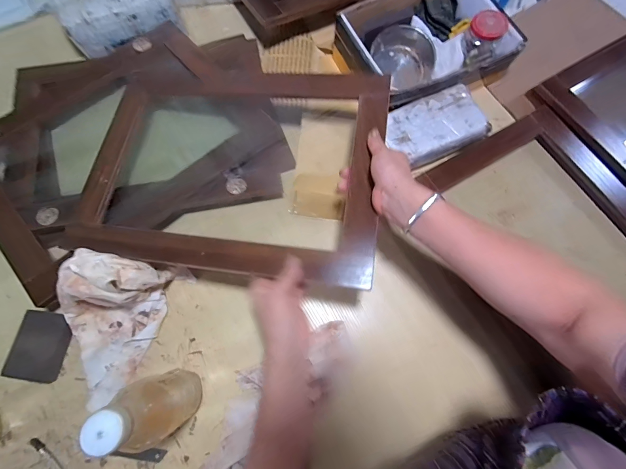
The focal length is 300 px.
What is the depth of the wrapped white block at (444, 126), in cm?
57.0
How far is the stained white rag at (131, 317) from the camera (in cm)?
44.1
